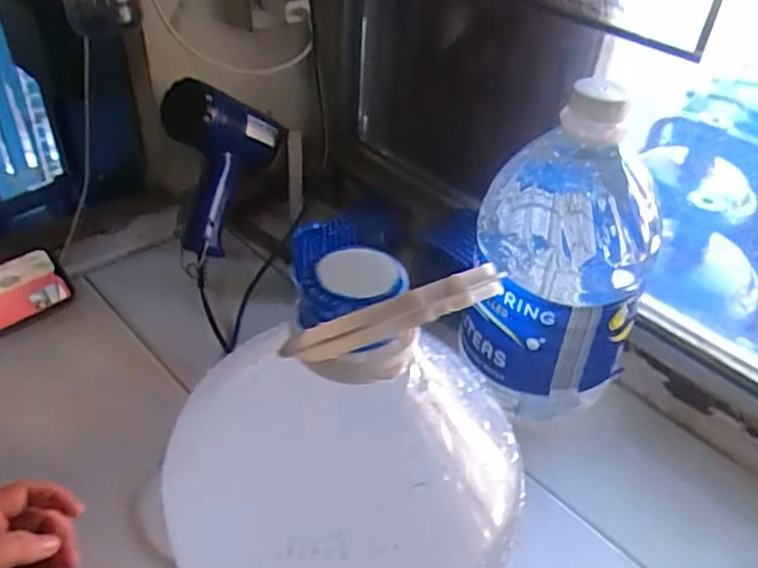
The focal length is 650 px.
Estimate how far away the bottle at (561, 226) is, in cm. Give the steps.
Edge pixels: (617, 84), (507, 412)
Real span: about 34.0 cm
Span in the image = sqrt((617 - 507)^2 + (412 - 84)^2) = 346 px
Depth = focal length * real span / span in the image = 650 * 34.0 / 346 = 63.9 cm
